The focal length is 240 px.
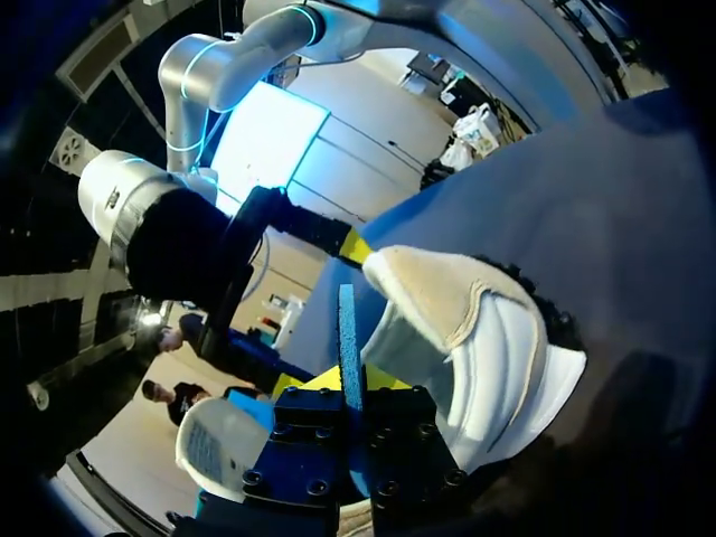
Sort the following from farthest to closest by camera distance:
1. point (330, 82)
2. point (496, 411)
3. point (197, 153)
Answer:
1. point (330, 82)
2. point (197, 153)
3. point (496, 411)

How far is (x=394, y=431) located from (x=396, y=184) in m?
2.39

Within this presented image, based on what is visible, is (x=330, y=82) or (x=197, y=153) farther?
(x=330, y=82)

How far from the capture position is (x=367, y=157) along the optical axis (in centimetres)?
213.1

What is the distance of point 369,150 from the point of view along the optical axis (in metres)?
2.12

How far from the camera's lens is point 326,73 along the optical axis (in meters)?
1.83

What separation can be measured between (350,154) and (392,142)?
1.606 feet

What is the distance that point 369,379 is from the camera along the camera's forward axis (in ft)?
0.31

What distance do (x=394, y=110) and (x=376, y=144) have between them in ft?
1.67

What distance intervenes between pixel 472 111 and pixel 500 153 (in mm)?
2149

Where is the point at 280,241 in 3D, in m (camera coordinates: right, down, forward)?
(-0.681, -0.297, 2.040)

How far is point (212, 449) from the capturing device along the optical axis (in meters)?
0.07

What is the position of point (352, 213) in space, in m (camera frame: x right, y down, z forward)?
(-0.029, -0.568, 2.156)

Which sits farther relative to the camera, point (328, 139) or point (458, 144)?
point (328, 139)

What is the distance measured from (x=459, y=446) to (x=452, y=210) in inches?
11.59

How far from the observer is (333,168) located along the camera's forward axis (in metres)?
2.05

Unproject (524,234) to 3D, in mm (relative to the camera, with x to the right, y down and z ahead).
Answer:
(144, -34, 164)

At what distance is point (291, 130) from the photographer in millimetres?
1332

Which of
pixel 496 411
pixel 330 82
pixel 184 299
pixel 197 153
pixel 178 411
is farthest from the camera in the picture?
pixel 330 82

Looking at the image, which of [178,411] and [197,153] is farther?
[178,411]

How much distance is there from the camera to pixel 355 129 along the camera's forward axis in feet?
6.73

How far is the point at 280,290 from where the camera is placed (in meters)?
2.12

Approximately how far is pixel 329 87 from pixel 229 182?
146.7 centimetres
